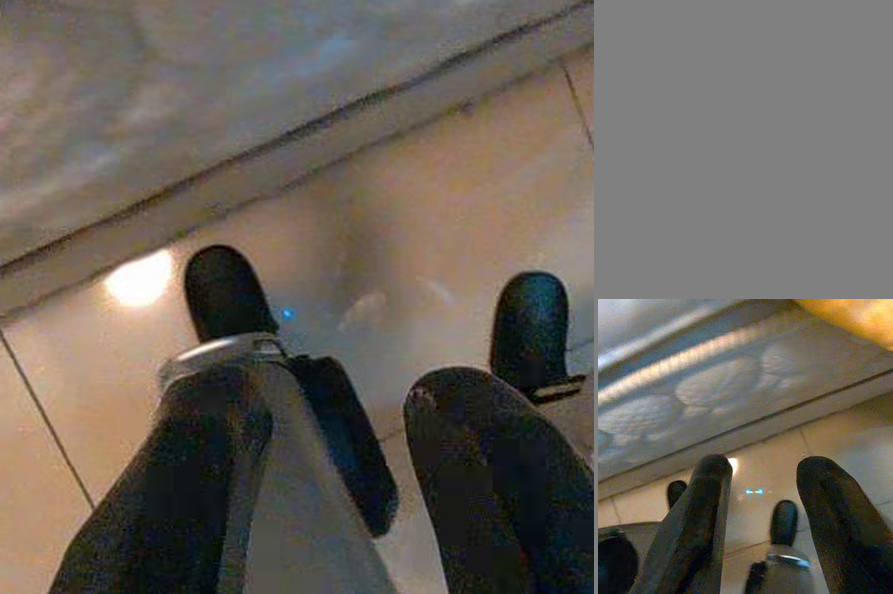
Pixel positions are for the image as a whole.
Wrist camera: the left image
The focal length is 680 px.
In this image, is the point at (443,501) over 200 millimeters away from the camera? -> No.
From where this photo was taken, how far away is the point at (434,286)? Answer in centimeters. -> Somewhere near 60.9 centimeters.
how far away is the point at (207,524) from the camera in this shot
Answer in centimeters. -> Estimated at 6.6 centimeters.
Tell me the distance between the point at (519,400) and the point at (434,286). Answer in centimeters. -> Roughly 52.8 centimeters in a straight line.
